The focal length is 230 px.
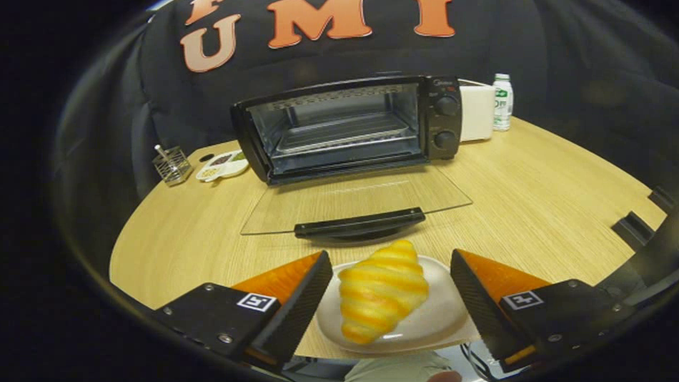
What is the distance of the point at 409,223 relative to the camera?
24.8 cm

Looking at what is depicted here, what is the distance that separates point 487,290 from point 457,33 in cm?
94.7

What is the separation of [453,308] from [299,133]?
437 mm

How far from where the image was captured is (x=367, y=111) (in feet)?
1.732

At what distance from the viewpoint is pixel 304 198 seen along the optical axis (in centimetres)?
37.6

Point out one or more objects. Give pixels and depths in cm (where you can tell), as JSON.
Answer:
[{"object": "small dish", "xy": [221, 166], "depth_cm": 54.4}, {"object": "white plate", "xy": [439, 317], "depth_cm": 15.7}, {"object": "dark handle", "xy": [359, 223], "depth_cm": 25.2}, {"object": "yellow croissant", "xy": [380, 290]}, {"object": "wire basket", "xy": [171, 164]}, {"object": "small bottle", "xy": [502, 101], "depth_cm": 45.1}]

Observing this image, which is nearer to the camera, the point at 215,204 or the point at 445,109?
the point at 445,109

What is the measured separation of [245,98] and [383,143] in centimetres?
69.5

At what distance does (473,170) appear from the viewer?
1.174 ft

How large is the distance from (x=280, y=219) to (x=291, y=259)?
3.48 inches

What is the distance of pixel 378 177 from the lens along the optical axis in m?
0.395

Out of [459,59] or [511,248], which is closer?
[511,248]

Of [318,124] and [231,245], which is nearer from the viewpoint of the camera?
[231,245]

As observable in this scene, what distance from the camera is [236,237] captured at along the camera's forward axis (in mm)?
319

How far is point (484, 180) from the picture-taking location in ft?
1.069

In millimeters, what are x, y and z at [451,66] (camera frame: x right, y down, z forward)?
(397, -540, 688)

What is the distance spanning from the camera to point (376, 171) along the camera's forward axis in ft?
1.332

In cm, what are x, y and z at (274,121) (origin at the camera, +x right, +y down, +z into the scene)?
(-13.3, -14.9, 42.7)
